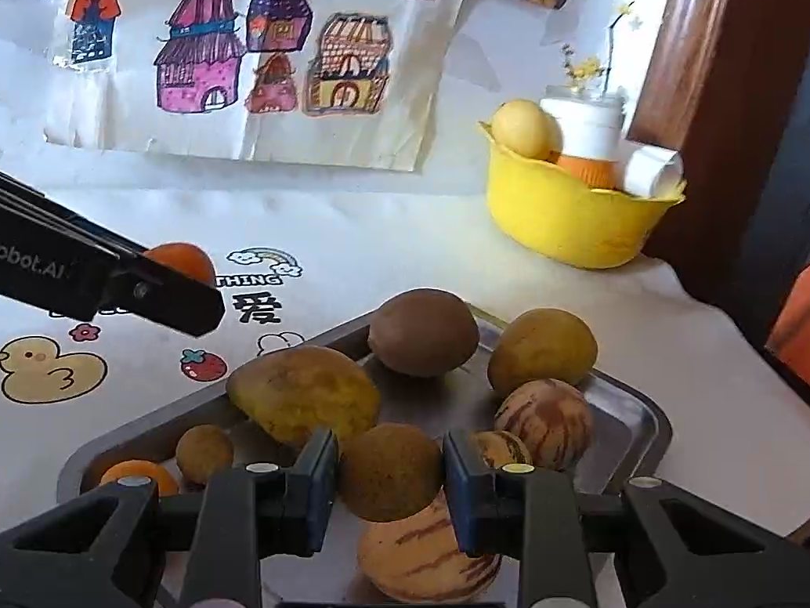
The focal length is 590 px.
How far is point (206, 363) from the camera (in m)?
0.325
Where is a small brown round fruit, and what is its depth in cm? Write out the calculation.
Location: (389, 472)
Endpoints: (391, 422), (391, 521)
Span in pixels = 521 - 422 = 99 px
Actual span: about 2.4 cm
Depth = focal length * actual span / span in pixels = 590 * 2.4 / 99 = 14.3 cm
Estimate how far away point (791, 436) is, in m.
0.375
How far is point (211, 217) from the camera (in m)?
0.483
